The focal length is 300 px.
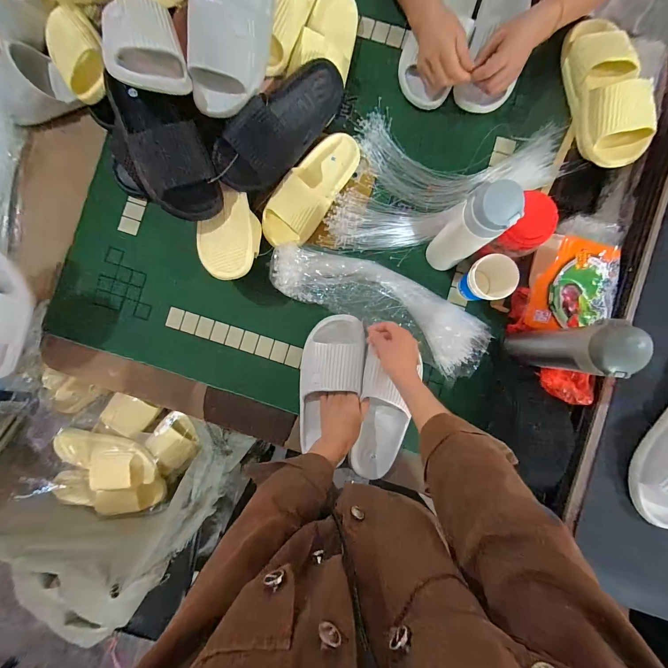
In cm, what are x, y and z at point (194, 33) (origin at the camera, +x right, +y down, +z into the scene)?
(-20.6, -44.3, 44.8)

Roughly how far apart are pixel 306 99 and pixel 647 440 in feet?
2.586

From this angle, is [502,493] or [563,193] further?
[563,193]

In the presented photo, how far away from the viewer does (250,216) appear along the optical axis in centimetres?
53.7

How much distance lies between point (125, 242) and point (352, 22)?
61.5 cm

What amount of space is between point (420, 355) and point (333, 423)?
0.212 meters

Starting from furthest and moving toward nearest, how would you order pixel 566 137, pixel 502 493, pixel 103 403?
pixel 103 403
pixel 566 137
pixel 502 493

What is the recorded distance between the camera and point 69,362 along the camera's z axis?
2.233 ft

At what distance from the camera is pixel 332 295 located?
1.903ft

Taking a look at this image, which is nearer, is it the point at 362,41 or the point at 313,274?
the point at 313,274

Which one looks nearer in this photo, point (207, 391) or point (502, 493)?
point (502, 493)

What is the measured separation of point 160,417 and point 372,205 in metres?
0.681

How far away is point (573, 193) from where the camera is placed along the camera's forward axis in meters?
0.594

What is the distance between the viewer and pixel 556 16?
50.4cm

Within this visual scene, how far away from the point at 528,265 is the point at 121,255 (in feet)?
2.575

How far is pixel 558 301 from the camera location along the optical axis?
49.3 cm

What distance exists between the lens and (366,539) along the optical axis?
1.094 feet

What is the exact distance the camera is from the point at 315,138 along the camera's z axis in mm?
571

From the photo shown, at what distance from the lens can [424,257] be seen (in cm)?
59.2

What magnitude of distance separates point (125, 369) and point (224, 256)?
344 millimetres

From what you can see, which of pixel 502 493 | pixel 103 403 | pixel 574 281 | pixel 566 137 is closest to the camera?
pixel 502 493

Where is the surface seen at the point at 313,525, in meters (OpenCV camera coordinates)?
(-0.023, 0.215, 0.341)

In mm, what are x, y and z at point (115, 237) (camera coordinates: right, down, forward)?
(-441, -194, 615)
